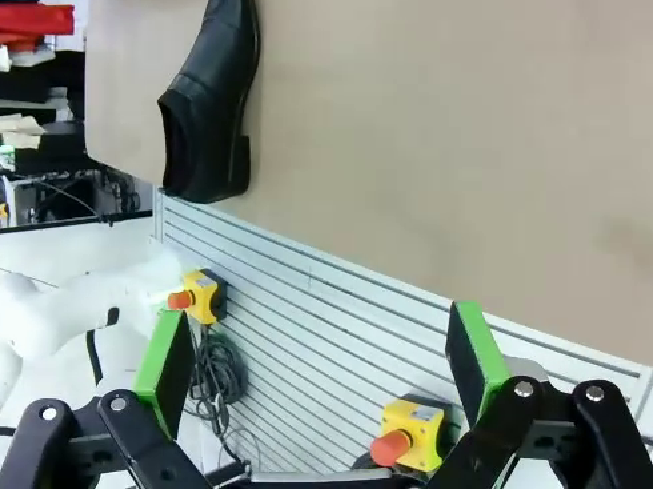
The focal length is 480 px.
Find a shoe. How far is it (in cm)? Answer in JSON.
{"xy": [203, 101], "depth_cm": 49.6}
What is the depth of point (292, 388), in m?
0.772
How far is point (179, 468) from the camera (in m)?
0.076
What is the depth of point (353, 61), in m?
0.440
